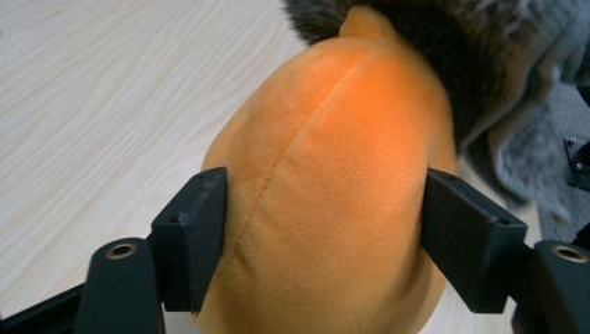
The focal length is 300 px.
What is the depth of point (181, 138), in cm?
23.2
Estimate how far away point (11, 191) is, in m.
0.20
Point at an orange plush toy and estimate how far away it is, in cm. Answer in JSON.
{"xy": [330, 142], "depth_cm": 8.2}
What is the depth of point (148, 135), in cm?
23.2
